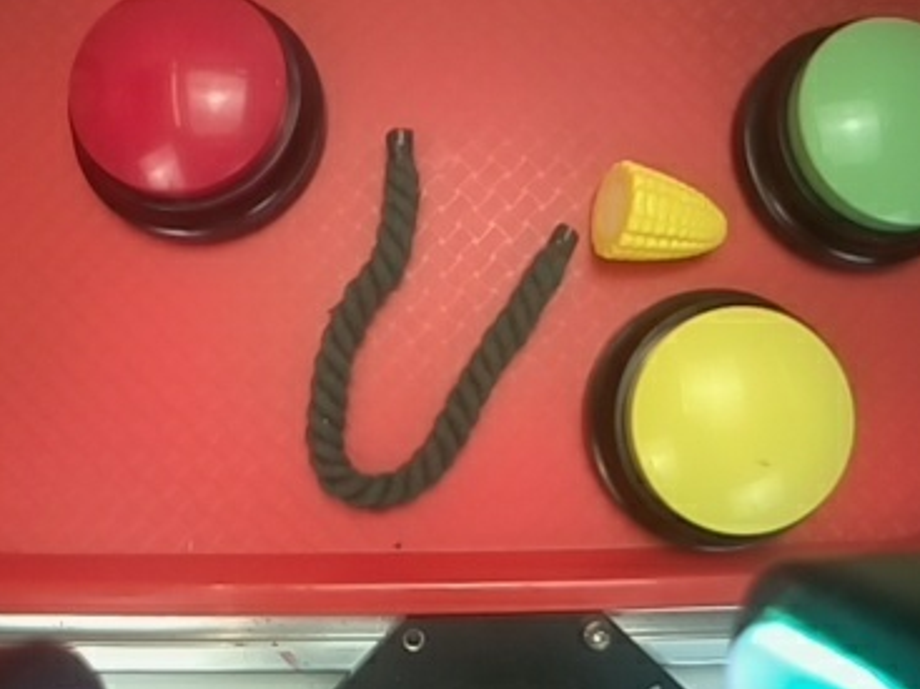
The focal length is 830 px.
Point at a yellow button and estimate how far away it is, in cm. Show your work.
Location: (740, 422)
Edges: (740, 306), (740, 534)
Size in the image = 534 - 306 = 228 px
Real size ≈ 7.1 cm
Depth = focal length · real size / size in the image = 830 · 7.1 / 228 = 25.8 cm
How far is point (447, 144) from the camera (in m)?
0.29
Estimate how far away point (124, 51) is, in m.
0.26
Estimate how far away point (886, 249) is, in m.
0.27
